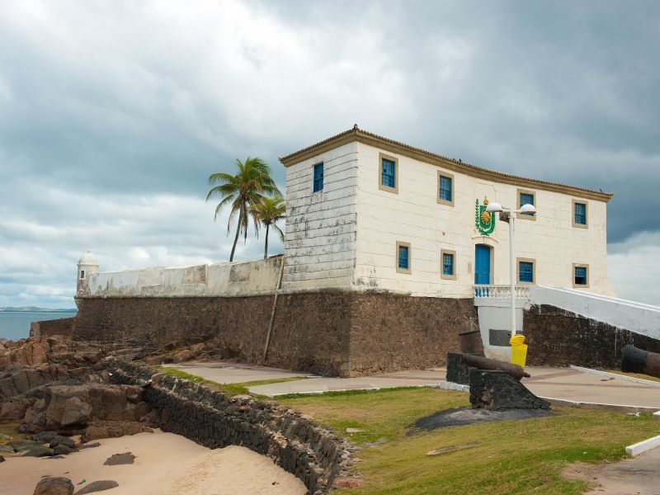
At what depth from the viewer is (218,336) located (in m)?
26.7

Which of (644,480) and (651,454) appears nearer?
(644,480)

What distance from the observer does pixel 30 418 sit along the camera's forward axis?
19.6 metres

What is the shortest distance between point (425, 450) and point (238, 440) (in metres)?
7.42

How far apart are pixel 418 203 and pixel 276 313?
701cm

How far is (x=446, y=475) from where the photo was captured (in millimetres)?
6801

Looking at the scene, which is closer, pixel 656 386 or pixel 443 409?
pixel 443 409

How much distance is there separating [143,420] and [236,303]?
7776 millimetres

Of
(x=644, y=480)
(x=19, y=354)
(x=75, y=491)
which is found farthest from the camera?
(x=19, y=354)

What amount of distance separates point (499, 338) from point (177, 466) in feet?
43.9

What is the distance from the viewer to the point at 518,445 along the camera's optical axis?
7.50 m

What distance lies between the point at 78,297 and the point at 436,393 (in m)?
32.7

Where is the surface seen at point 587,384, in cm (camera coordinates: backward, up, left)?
(-1516, -357, -674)

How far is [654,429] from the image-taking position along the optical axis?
8.09m

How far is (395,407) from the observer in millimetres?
12484

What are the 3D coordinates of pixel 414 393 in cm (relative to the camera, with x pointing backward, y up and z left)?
(-1427, -358, -208)

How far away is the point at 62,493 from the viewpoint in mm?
12617

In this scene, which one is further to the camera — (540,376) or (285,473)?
(540,376)

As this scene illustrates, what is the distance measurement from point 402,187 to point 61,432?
555 inches

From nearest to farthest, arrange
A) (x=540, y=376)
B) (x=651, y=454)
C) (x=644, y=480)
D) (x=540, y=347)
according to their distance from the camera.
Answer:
1. (x=644, y=480)
2. (x=651, y=454)
3. (x=540, y=376)
4. (x=540, y=347)

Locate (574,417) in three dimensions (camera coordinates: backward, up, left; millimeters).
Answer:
(-9578, -2814, -4040)

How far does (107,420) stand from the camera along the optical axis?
1934 cm

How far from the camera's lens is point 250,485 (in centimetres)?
1162
